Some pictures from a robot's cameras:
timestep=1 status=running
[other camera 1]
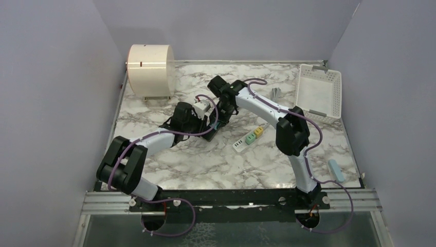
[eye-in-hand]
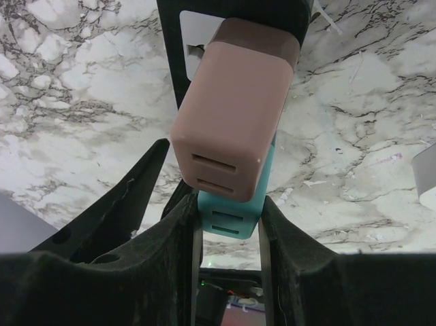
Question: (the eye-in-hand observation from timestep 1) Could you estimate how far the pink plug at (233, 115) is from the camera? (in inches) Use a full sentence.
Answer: The pink plug at (233, 115) lies at roughly 3.3 inches from the camera.

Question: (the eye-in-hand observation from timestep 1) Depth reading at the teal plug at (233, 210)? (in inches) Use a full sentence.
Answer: The estimated depth of the teal plug at (233, 210) from the camera is 5.0 inches.

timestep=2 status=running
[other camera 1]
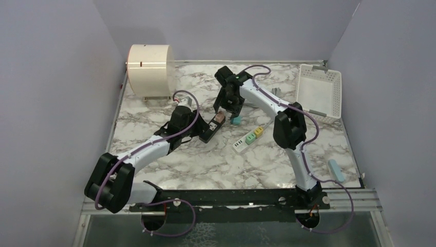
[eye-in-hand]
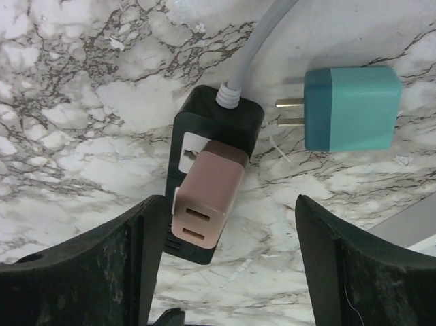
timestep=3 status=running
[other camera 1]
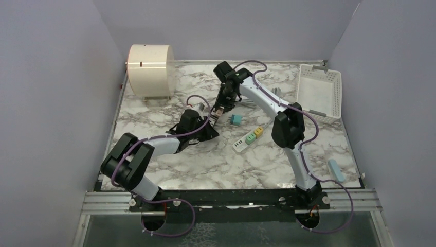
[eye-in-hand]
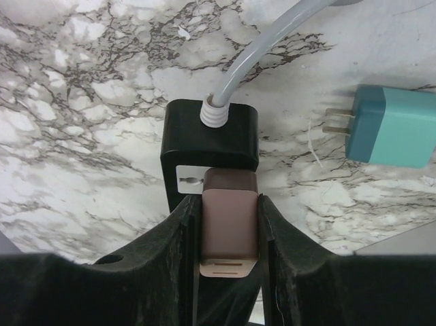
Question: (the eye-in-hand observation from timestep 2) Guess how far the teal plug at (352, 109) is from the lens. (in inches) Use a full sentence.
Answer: The teal plug at (352, 109) is at a depth of 5.5 inches.

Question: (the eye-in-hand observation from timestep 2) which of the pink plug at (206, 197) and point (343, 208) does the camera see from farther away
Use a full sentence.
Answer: Between the pink plug at (206, 197) and point (343, 208), the more distant from the lens is point (343, 208).

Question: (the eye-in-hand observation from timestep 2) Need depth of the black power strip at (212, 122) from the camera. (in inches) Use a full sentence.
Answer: The scene depth at the black power strip at (212, 122) is 6.4 inches.

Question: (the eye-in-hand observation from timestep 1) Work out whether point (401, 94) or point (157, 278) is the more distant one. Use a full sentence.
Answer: Looking at point (401, 94) and point (157, 278), the one further back is point (401, 94).

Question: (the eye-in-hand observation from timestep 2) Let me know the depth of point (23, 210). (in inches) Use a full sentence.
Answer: Point (23, 210) sits 13.9 inches from the camera.

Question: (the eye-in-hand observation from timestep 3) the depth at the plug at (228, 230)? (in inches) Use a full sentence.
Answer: The camera sees the plug at (228, 230) at a depth of 5.0 inches.

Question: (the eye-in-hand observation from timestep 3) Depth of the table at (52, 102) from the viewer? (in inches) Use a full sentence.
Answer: The image puts the table at (52, 102) at a depth of 10.8 inches.

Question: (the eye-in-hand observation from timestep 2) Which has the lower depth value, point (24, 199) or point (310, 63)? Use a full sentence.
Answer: Of point (24, 199) and point (310, 63), the shallower in depth is point (310, 63).

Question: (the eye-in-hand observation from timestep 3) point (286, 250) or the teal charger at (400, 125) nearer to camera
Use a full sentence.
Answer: Comparing point (286, 250) with the teal charger at (400, 125), the nearer to the camera is point (286, 250).

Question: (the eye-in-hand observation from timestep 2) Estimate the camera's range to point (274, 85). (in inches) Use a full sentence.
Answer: The scene depth at point (274, 85) is 6.8 inches.

